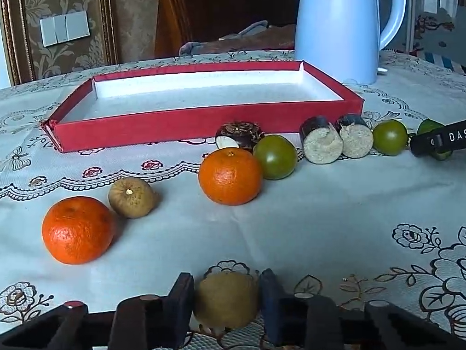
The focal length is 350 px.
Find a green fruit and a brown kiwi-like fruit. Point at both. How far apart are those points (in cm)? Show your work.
Green fruit: pixel (276, 155), depth ≈ 25.4 cm
Brown kiwi-like fruit: pixel (133, 198), depth ≈ 21.8 cm
Offset in the image plane ≈ 10.2 cm
Depth offset = 25.4 - 21.8 = 3.6 cm
Total distance = √(offset in the image plane² + depth offset²) = √(10.2² + 3.6²) = 10.8 cm
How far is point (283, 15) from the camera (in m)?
1.944
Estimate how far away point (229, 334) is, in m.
0.146
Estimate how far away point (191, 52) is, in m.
1.237
